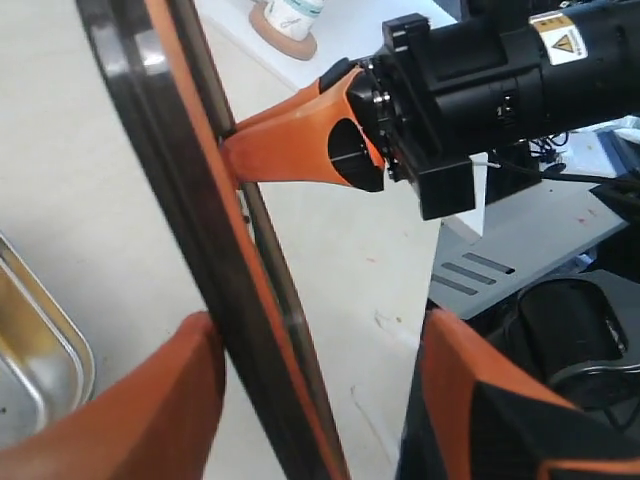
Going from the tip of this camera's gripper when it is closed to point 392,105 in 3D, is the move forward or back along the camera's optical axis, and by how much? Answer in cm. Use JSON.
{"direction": "forward", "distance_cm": 8.4}

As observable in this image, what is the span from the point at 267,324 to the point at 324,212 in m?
0.477

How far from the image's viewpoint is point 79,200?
1.287 ft

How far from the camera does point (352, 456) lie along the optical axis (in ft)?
1.260

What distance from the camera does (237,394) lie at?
36.4cm

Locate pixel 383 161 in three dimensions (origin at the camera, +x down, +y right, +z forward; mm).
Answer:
(-25, 29, 218)

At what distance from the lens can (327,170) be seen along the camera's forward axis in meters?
0.221

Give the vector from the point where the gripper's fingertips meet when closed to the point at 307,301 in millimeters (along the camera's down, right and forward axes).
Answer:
(47, -12, 346)

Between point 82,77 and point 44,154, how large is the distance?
0.399 feet

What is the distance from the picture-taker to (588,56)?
0.194 metres

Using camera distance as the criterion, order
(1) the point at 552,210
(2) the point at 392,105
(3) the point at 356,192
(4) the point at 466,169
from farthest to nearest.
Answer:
1. (1) the point at 552,210
2. (3) the point at 356,192
3. (2) the point at 392,105
4. (4) the point at 466,169

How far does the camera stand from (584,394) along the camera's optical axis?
359mm

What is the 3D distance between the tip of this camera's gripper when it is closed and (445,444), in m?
0.033

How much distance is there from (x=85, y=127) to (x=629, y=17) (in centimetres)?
41.5

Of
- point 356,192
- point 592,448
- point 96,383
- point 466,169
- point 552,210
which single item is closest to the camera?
point 592,448

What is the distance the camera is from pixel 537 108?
0.202 m

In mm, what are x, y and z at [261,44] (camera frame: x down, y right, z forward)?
(-255, -84, 726)

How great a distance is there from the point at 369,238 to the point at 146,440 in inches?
20.95

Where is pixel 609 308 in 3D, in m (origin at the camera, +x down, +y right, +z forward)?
(0.070, 0.225, 0.385)

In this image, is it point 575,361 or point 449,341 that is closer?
point 449,341

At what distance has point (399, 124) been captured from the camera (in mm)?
202

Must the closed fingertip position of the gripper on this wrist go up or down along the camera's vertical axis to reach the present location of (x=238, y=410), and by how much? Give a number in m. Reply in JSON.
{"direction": "down", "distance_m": 0.107}

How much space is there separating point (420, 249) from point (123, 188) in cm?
38.0

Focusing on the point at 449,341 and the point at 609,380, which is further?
the point at 609,380

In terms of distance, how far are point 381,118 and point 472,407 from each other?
0.140 metres

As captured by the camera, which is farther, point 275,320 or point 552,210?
point 552,210

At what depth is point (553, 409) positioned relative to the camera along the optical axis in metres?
0.076
